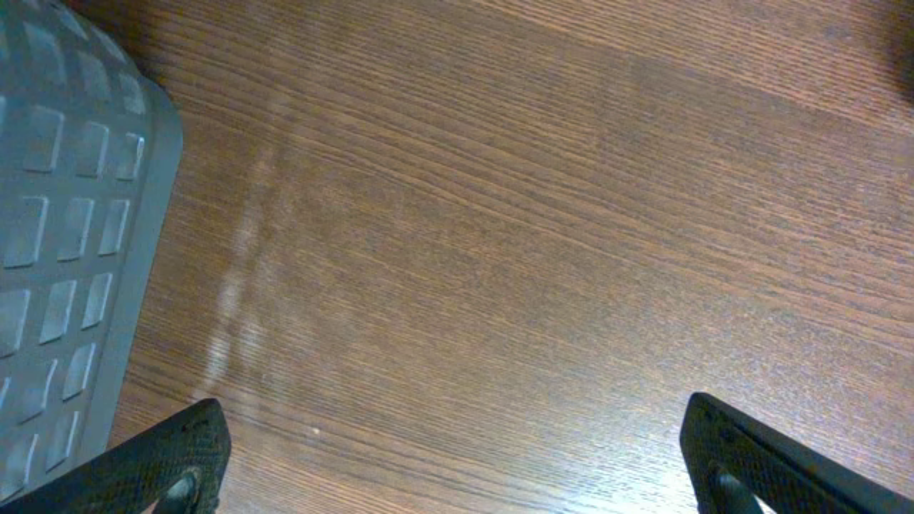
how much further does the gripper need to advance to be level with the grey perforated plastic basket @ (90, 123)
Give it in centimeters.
About 11.7 cm

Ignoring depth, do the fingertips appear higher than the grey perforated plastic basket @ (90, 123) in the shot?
No

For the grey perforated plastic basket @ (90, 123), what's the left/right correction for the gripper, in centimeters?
14.6 cm to the left

